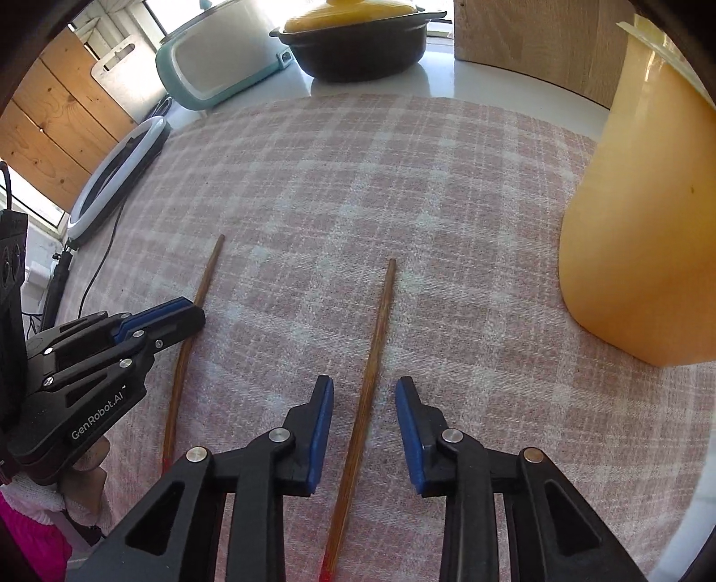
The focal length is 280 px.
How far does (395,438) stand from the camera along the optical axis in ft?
0.40

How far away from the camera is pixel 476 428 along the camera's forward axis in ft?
0.37

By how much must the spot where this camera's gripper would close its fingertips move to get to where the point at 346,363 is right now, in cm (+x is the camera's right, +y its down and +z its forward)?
(-0.8, -1.1, 0.6)

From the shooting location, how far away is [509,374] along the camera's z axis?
118 millimetres

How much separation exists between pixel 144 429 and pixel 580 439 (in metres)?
0.28

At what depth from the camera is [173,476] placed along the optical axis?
5.2cm

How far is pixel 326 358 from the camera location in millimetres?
138

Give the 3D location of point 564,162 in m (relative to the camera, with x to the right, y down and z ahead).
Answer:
(0.157, -0.115, 0.146)

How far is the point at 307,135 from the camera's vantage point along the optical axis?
0.638 feet

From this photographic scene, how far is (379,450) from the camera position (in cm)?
12.0

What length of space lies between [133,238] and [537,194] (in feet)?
1.20

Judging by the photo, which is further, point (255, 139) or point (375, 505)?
point (255, 139)

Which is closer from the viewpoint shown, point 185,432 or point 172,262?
point 185,432

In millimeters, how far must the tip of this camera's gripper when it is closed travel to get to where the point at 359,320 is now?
34

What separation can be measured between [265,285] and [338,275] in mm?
46

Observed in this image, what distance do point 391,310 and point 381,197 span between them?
0.241 feet

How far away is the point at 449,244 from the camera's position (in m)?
0.14

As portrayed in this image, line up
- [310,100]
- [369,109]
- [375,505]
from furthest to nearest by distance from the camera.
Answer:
1. [310,100]
2. [369,109]
3. [375,505]

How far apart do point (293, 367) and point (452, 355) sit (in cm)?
8.1

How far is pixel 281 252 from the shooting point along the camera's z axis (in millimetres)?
162

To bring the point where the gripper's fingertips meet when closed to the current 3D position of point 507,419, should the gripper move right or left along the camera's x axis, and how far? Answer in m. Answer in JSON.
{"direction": "right", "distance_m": 0.070}

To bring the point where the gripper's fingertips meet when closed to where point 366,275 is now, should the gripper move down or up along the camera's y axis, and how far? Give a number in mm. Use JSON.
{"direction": "up", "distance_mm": 56}

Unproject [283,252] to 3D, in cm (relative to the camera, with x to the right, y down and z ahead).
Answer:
(-4.7, -3.6, 16.2)

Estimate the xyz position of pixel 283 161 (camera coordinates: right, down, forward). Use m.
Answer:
(-0.061, -0.118, 0.189)

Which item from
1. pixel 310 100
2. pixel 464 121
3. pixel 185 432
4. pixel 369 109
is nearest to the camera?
pixel 185 432

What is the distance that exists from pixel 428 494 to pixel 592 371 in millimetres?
116

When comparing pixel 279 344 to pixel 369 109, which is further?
pixel 369 109
